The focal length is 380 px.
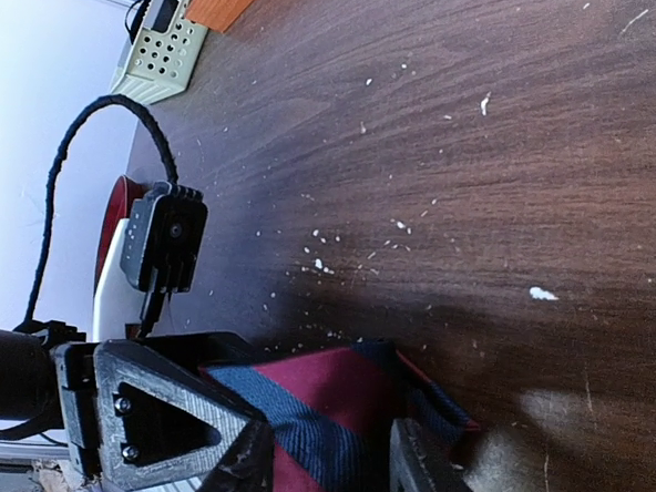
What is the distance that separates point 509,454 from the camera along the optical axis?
0.10 meters

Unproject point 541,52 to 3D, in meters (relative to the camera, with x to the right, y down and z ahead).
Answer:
(0.074, -0.066, 0.104)

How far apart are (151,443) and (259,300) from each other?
103 mm

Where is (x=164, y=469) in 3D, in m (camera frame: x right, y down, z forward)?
(-0.062, 0.085, 0.117)

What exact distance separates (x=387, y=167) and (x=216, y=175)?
0.18 m

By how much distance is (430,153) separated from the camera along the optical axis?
13.7 cm

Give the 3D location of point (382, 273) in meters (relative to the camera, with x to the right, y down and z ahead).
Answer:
(0.022, 0.011, 0.147)

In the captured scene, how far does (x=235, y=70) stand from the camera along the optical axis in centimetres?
30.1

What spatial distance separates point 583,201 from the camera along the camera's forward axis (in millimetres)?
92

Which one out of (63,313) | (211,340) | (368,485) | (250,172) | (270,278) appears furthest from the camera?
(63,313)

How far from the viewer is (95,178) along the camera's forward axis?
0.67 m

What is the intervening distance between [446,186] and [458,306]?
4.3 centimetres

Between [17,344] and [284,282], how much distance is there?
16.4 cm

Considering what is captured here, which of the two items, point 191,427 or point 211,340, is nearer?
point 191,427

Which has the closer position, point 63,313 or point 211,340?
point 211,340

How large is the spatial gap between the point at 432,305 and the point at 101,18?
0.93 meters

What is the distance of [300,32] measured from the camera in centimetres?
22.6

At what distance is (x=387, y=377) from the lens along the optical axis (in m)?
0.12

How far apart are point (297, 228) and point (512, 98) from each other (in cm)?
12.2

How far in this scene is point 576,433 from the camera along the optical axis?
8.2 centimetres

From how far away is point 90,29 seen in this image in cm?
62.7

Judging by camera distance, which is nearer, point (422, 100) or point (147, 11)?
point (422, 100)

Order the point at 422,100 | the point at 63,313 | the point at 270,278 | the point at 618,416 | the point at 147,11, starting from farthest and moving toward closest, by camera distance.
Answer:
the point at 63,313, the point at 147,11, the point at 270,278, the point at 422,100, the point at 618,416
